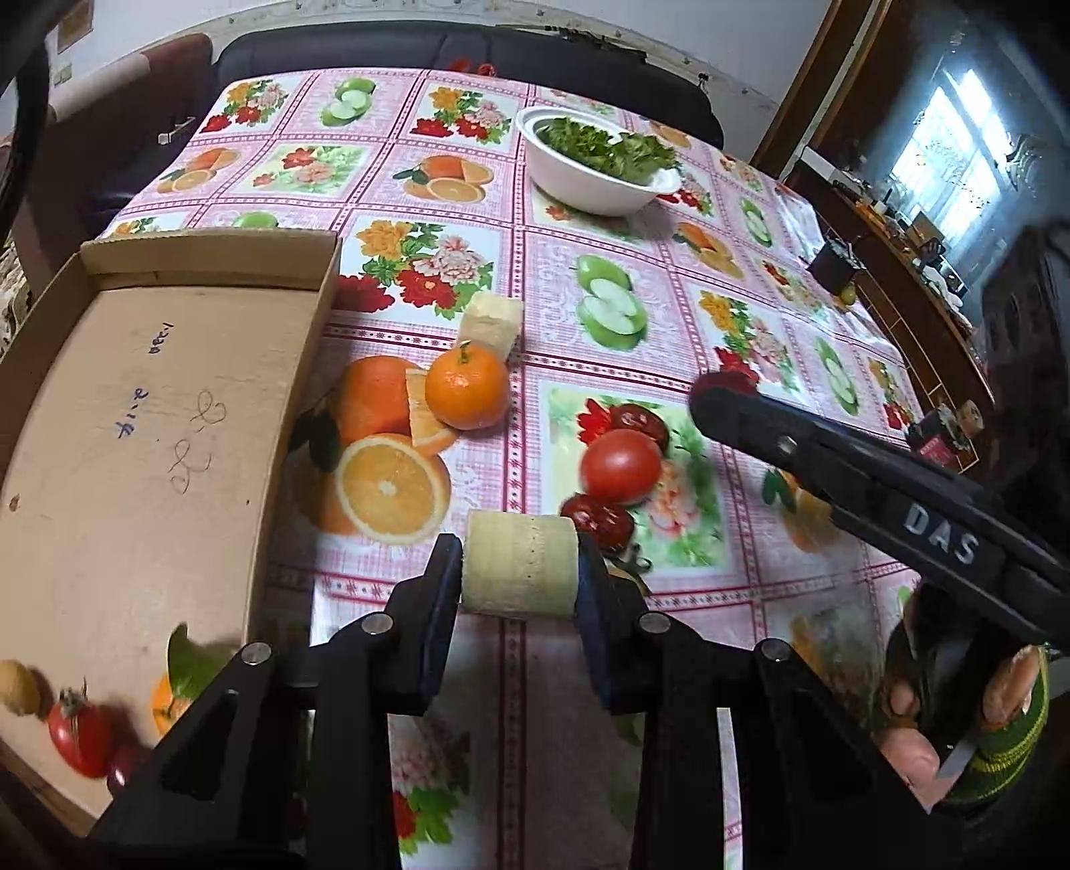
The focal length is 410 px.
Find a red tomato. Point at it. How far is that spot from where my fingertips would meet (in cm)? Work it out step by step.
Where the fingertips would meet: at (513, 546), depth ≈ 13.1 cm
Red tomato: at (622, 463), depth ≈ 15.9 cm
Ahead = object depth - fingertip depth = 15.9 - 13.1 = 2.8 cm
Right of the fingertips ≈ 4.3 cm
Down from the fingertips ≈ -2.5 cm
Straight-line distance = sqrt(ahead^2 + right^2 + down^2) = sqrt(2.8^2 + 4.3^2 + (-2.5)^2) = 5.7 cm
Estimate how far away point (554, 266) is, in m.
0.256
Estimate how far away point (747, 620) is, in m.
0.163
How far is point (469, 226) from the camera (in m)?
0.257
